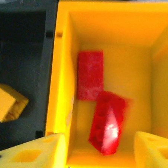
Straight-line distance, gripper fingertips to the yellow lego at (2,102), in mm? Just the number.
141
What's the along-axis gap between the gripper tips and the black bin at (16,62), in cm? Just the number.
13.6
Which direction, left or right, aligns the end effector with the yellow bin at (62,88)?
left
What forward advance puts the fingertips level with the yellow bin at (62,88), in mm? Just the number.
51
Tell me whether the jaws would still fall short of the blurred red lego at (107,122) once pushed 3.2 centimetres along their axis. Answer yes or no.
Yes
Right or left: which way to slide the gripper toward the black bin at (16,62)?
left
